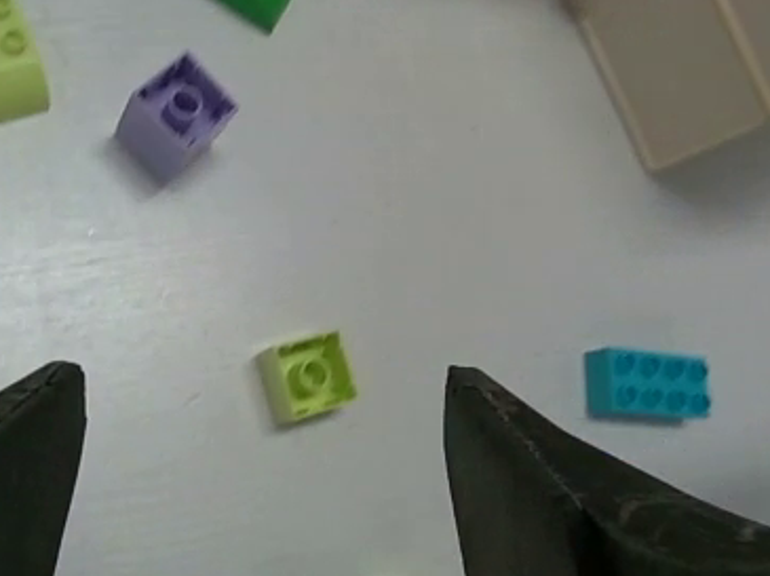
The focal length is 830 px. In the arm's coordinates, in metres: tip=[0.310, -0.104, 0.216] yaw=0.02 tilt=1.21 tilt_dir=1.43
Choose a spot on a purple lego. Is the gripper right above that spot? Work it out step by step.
Purple lego: at (171, 119)
Where the gripper would land: (82, 465)
Offset right in the picture ≈ 0.018 m
Offset up in the picture ≈ 0.132 m
Picture right, in the arm's axes = (cos(yaw), sin(yaw)) = (cos(0.02), sin(0.02)) = (1.000, 0.020)
Picture up, in the arm's axes = (-sin(yaw), cos(yaw)) = (-0.020, 1.000)
Move = offset right * picture right + offset up * picture up = 0.018 * (1.000, 0.020) + 0.132 * (-0.020, 1.000) = (0.015, 0.132) m
Target = tip + move = (0.310, -0.104) + (0.015, 0.132) = (0.325, 0.028) m
Length of the move = sqrt(0.015^2 + 0.132^2) = 0.133 m
Lined up (within 0.02 m)? 0.133 >= 0.02, so no
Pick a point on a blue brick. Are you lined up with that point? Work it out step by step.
Blue brick: at (631, 382)
Where the gripper would land: (82, 465)
Offset right in the picture ≈ 0.261 m
Offset up in the picture ≈ 0.047 m
Picture right, in the arm's axes = (cos(yaw), sin(yaw)) = (cos(0.02), sin(0.02)) = (1.000, 0.020)
Picture up, in the arm's axes = (-sin(yaw), cos(yaw)) = (-0.020, 1.000)
Move = offset right * picture right + offset up * picture up = 0.261 * (1.000, 0.020) + 0.047 * (-0.020, 1.000) = (0.260, 0.052) m
Target = tip + move = (0.310, -0.104) + (0.260, 0.052) = (0.570, -0.052) m
Length of the move = sqrt(0.260^2 + 0.052^2) = 0.265 m
Lined up (within 0.02 m)? 0.265 >= 0.02, so no
